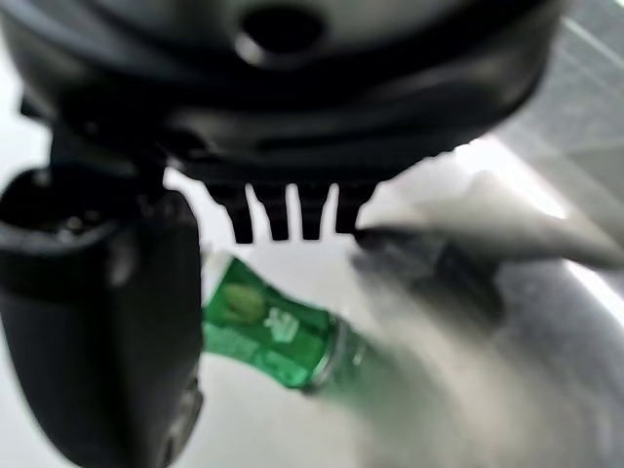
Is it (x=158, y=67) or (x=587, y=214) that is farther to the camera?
(x=587, y=214)

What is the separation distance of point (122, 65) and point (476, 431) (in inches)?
5.42

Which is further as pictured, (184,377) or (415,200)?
(415,200)

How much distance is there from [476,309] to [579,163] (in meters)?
0.07

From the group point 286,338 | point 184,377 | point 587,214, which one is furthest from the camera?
point 286,338

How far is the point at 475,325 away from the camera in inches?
4.76

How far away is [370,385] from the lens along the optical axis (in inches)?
6.16

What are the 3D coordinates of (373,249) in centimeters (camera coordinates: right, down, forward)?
(4.0, 0.3, 18.8)

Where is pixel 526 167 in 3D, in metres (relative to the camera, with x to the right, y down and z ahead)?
(0.097, -0.035, 0.133)

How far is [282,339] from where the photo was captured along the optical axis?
14.3 centimetres

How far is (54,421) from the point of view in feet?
0.19

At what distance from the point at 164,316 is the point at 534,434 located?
10.8 cm

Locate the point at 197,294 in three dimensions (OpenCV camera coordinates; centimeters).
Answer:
(-2.8, 1.3, 7.3)

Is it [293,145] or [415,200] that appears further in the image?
[415,200]

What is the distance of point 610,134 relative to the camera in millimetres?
103

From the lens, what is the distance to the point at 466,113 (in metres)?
0.06

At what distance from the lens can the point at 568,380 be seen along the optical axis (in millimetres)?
85

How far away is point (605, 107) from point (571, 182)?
3.1 centimetres

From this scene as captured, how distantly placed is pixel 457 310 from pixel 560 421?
54mm

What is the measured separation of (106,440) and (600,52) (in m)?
0.21

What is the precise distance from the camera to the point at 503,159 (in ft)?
0.48

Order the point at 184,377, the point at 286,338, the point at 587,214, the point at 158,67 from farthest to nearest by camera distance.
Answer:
the point at 286,338
the point at 587,214
the point at 184,377
the point at 158,67

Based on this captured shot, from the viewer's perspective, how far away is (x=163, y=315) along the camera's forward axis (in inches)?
2.48
